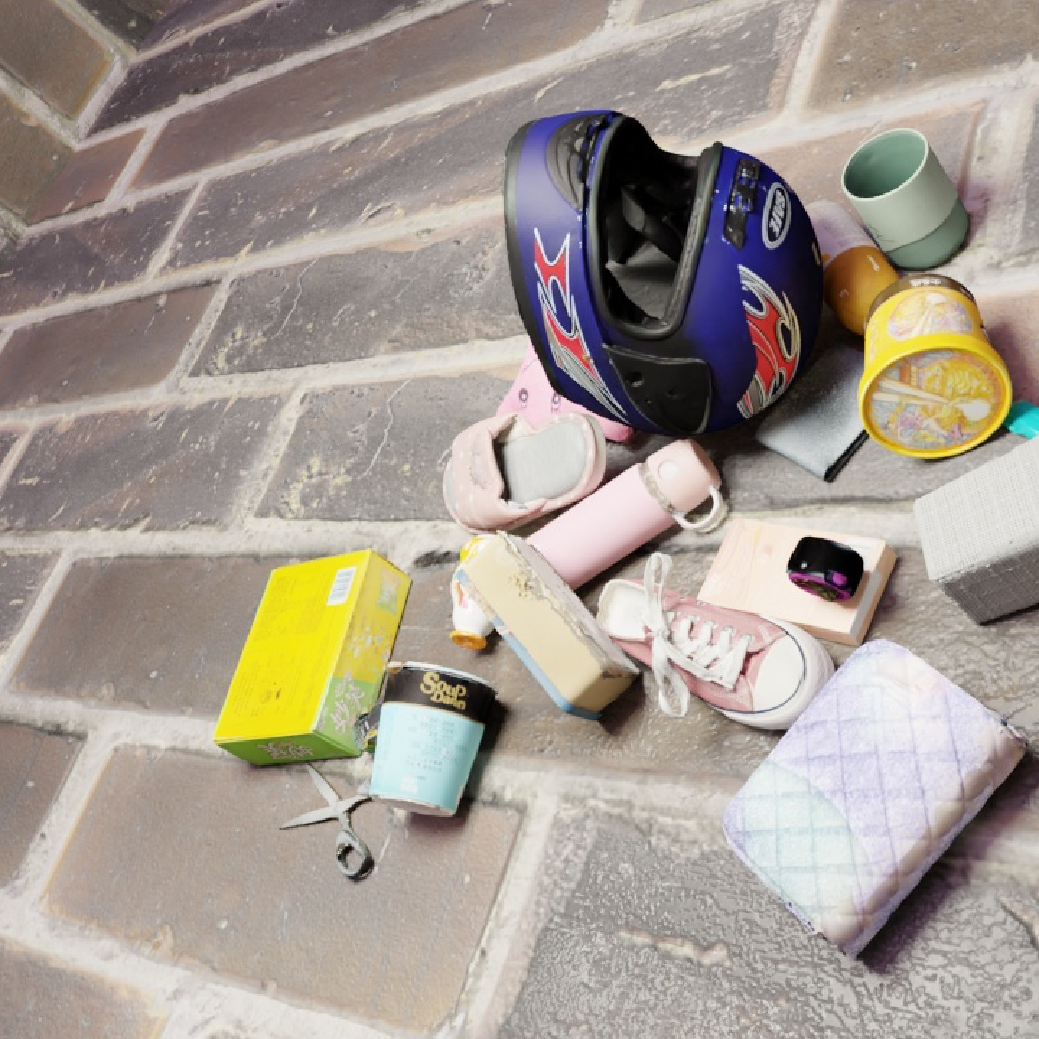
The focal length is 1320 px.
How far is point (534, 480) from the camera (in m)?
1.278
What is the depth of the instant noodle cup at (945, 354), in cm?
108.0
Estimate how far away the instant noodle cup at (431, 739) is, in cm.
119.5
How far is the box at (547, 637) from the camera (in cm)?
114.8
